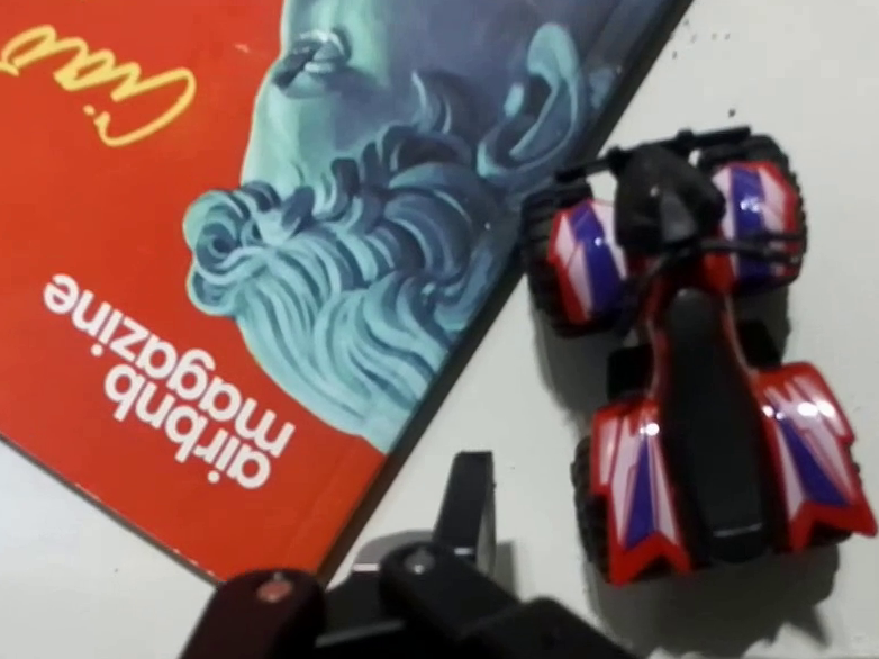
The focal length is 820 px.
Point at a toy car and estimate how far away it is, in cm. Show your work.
Position in the image: (713, 471)
Endpoints: (644, 143), (735, 562)
Apparent size = sqrt((735 - 644)^2 + (562 - 143)^2) = 429 px
True size: about 7.6 cm
Depth = focal length * true size / apparent size = 820 * 7.6 / 429 = 14.5 cm
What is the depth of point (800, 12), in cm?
17.8
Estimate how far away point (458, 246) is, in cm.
17.7
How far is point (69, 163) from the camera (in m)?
0.18
